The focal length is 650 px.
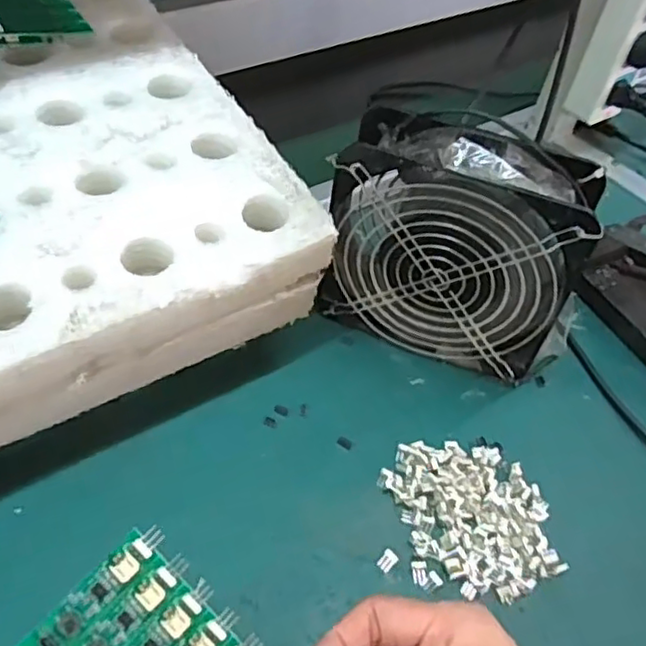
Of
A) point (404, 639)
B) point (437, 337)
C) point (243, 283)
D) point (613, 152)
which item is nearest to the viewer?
point (404, 639)

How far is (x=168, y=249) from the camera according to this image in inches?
13.14

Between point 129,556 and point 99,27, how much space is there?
0.349 metres

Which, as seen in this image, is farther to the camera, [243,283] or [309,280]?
[309,280]

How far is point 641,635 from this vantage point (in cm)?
34.9

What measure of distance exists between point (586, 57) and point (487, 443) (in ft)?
1.269

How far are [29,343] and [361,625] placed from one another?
0.186 meters

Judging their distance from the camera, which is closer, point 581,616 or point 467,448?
point 581,616

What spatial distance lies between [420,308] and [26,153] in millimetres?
253

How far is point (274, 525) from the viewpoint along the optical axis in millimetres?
370

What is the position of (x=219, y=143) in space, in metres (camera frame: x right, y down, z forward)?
(-0.062, -0.107, 0.379)

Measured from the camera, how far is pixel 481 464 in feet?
1.302

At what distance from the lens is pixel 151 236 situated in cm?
33.7

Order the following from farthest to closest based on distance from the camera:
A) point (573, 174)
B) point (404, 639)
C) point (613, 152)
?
point (613, 152)
point (573, 174)
point (404, 639)

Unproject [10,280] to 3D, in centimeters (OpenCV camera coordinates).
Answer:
(-14.8, -2.0, 30.3)

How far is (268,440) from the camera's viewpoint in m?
0.400

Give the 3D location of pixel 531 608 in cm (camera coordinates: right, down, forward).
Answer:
(10.8, 14.8, 35.0)

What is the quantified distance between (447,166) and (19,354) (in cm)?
23.4

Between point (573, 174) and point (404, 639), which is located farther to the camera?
point (573, 174)

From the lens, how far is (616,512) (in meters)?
0.391

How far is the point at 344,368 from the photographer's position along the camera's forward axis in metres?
0.442

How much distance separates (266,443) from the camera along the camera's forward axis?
1.309 ft

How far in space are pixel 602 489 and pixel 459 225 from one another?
0.598ft
